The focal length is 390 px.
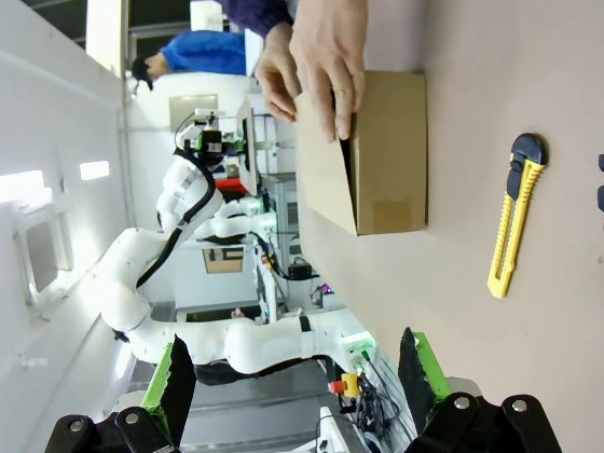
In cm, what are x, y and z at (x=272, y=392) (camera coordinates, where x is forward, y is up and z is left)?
(419.2, -187.9, 32.7)

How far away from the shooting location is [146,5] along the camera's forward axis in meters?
5.438

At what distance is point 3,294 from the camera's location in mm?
1975

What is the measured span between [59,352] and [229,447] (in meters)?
1.765

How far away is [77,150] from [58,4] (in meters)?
3.532

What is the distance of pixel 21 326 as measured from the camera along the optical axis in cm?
212.2

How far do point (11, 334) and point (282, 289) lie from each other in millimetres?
1911

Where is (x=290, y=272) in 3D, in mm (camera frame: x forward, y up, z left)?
(2546, -298, 73)

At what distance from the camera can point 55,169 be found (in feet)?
9.895

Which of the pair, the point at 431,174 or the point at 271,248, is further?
the point at 271,248

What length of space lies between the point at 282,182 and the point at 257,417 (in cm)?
264.1

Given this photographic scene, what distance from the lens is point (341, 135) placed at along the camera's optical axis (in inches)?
15.82

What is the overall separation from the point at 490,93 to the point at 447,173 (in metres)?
0.110

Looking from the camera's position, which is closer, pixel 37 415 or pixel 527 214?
pixel 527 214

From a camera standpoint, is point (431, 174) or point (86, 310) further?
point (86, 310)

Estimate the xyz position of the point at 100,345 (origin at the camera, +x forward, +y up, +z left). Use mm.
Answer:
(3571, -1236, 2072)

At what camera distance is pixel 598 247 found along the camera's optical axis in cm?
21.4

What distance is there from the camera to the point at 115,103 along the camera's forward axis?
17.112 feet

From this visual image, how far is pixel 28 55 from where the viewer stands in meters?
2.398

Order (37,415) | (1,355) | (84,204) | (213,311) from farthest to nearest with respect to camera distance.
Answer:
(213,311) → (84,204) → (37,415) → (1,355)

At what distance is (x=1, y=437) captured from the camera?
1.551 metres

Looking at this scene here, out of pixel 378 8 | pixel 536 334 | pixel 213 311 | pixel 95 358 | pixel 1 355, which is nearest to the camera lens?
pixel 536 334

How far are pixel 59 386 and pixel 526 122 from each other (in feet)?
10.847
